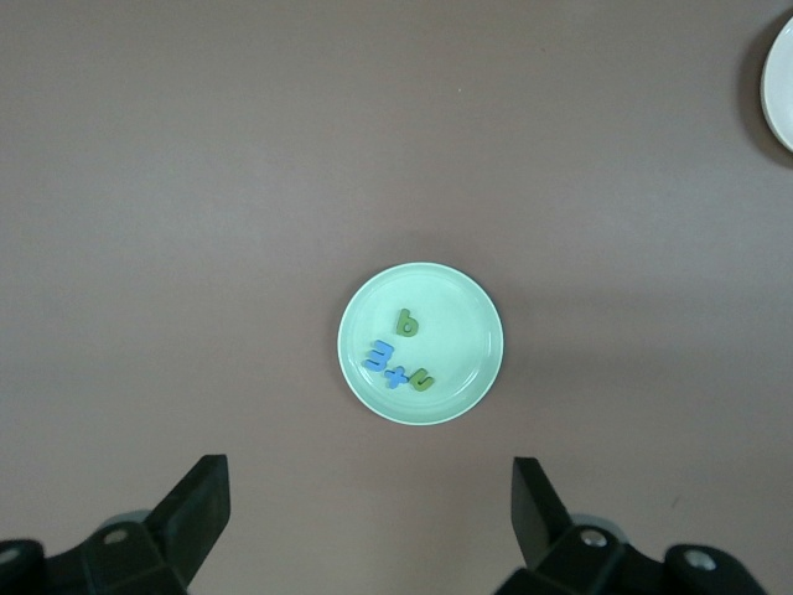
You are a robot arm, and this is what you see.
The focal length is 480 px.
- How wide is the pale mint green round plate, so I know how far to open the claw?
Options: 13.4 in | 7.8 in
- 7.8 in
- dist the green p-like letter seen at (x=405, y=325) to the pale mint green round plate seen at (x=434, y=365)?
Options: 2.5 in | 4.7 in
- 2.5 in
